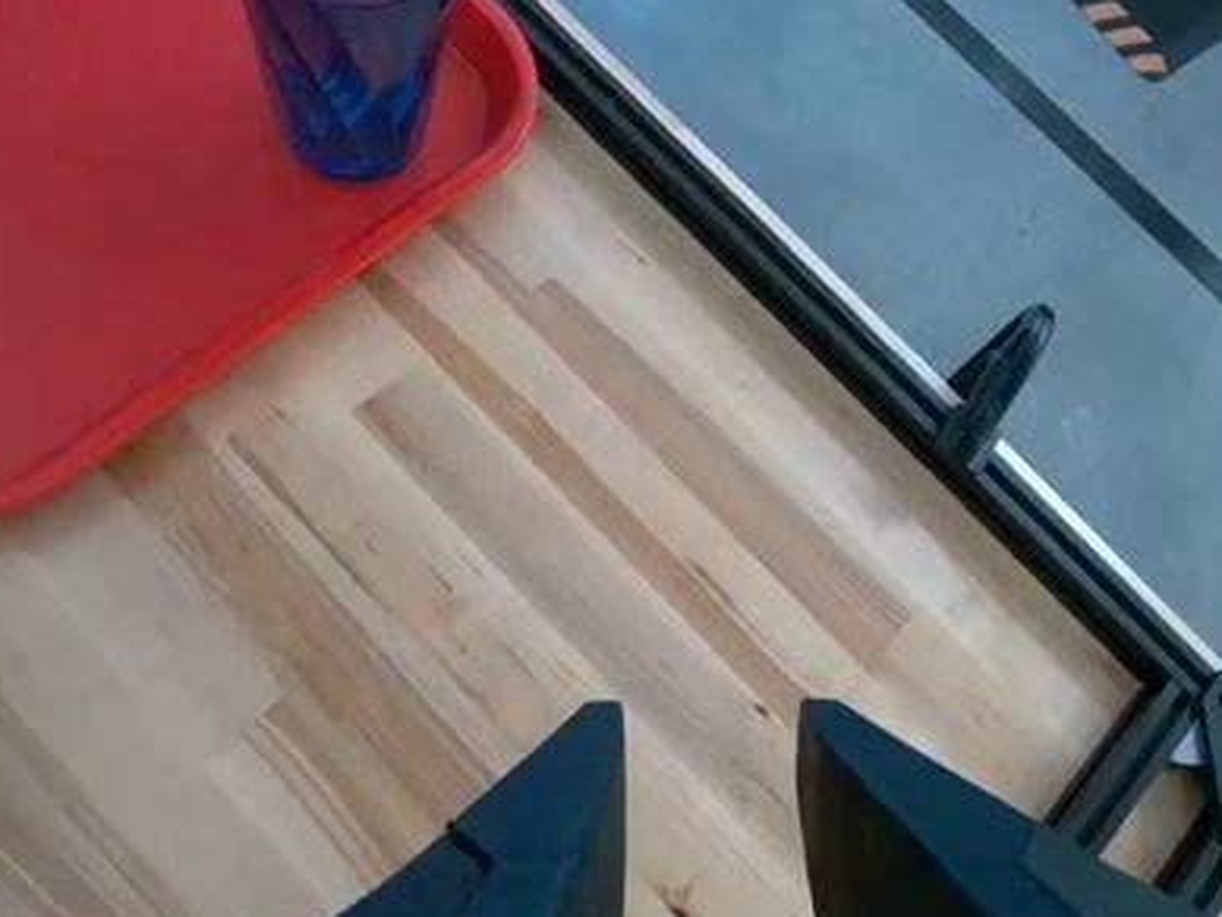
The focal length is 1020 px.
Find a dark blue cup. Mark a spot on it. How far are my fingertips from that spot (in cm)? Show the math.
Where the fingertips would meet: at (726, 741), depth ≈ 10.9 cm
Dark blue cup: at (344, 45), depth ≈ 37.7 cm
Forward = object depth - fingertip depth = 37.7 - 10.9 = 26.8 cm
Right of the fingertips ≈ -11.6 cm
Down from the fingertips ≈ -21.2 cm
Total distance = √(forward² + right² + down²) = √(26.8² + (-11.6)² + (-21.2)²) = 36.1 cm
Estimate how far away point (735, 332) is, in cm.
48.6
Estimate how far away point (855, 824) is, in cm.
8.7
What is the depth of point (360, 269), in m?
0.431
